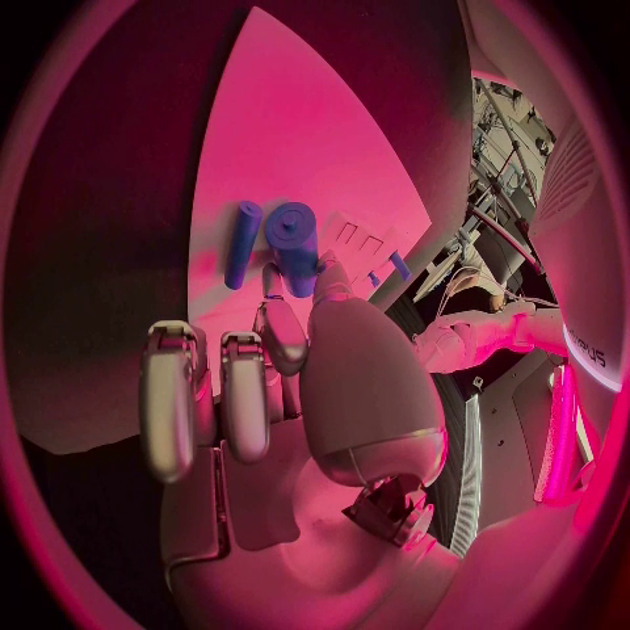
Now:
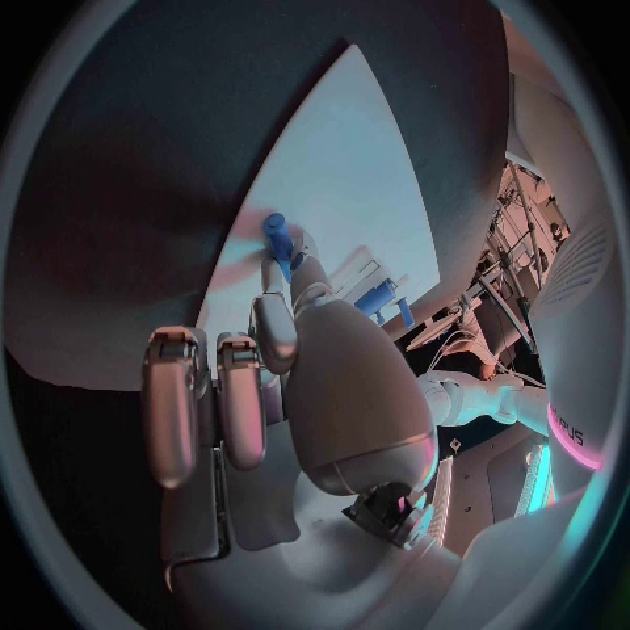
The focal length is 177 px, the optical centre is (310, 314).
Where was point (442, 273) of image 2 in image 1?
[432, 215]
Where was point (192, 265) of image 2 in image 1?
[165, 292]
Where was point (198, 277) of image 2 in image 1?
[175, 301]
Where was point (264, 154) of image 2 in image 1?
[197, 158]
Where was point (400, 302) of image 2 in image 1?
[393, 257]
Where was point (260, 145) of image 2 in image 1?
[191, 151]
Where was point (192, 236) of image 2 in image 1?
[156, 266]
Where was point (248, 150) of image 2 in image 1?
[181, 162]
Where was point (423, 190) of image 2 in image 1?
[387, 132]
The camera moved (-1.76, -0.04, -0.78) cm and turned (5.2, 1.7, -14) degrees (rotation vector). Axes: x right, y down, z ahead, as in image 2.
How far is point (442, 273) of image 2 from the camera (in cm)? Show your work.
Match in image 1: (432, 215)
Lens distortion: too large to triangulate
Estimated depth ≈ 29.6 cm
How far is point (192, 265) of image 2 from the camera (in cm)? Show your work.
Match in image 1: (165, 292)
Lens distortion: too large to triangulate
Estimated depth ≈ 10.9 cm
